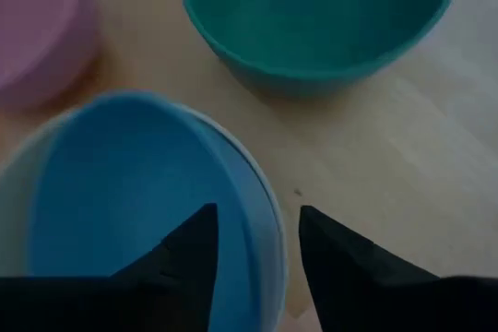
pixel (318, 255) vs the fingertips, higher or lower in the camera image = lower
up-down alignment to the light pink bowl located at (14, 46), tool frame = 6 cm up
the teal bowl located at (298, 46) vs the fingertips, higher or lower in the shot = higher
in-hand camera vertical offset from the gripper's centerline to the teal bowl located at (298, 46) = 6 cm up
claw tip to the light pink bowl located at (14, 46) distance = 27 cm
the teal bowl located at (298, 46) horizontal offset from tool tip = 4 cm to the right
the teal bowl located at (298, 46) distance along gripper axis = 14 cm
